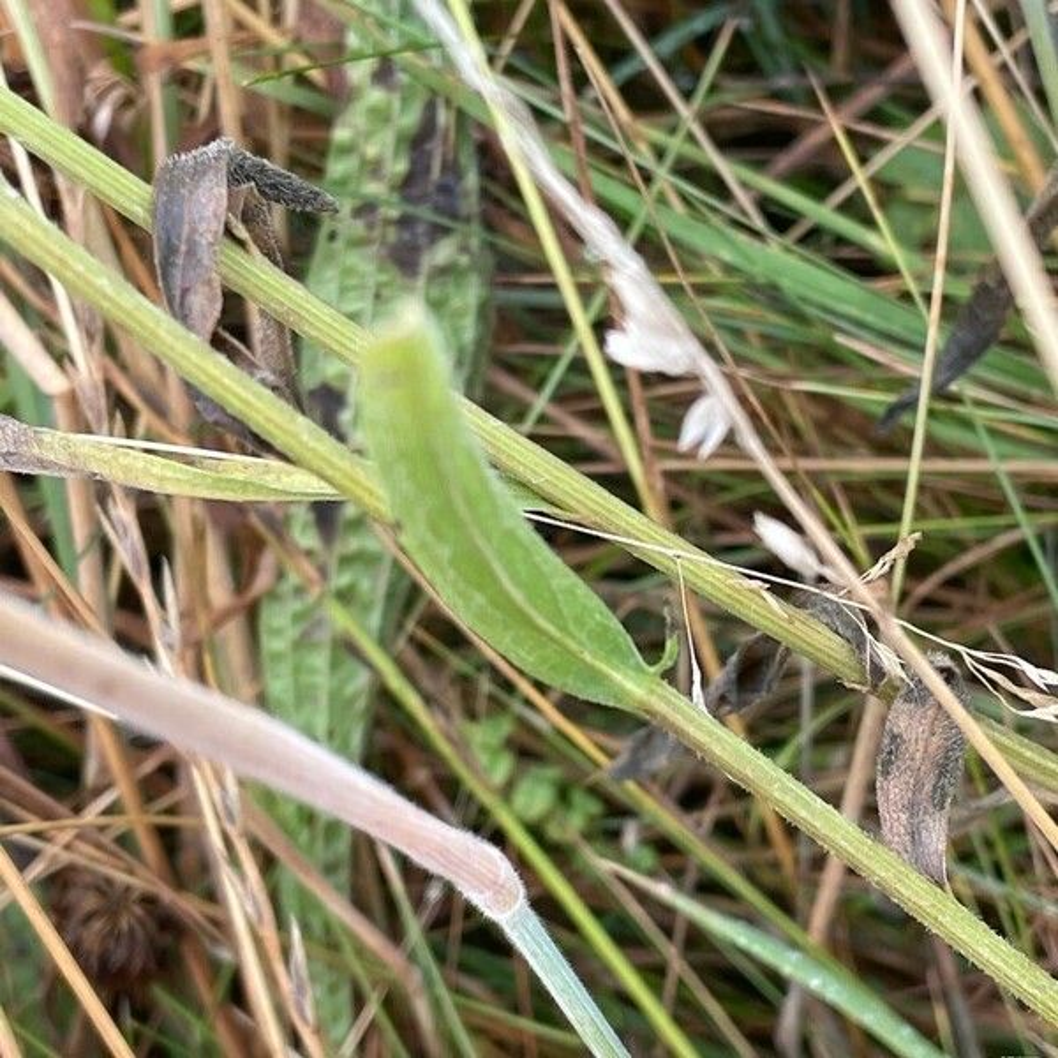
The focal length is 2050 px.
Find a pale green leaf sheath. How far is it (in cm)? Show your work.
Pixel: (480, 528)
Endpoints: (367, 348), (607, 704)
Apparent span = sqrt((607 - 367)^2 + (704 - 348)^2) = 429 px
Actual span: about 3.3 cm
Depth = focal length * actual span / apparent span = 2050 * 3.3 / 429 = 15.8 cm
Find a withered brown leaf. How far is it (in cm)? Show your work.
Pixel: (196, 249)
Endpoints: (210, 143), (249, 443)
Apparent span = sqrt((249 - 210)^2 + (443 - 143)^2) = 303 px
Actual span: about 2.6 cm
Depth = focal length * actual span / apparent span = 2050 * 2.6 / 303 = 17.6 cm
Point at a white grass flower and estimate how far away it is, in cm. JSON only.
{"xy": [789, 547], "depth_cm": 18.3}
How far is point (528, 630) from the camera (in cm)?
16.6
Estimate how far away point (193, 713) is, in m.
0.132
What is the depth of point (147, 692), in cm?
13.0
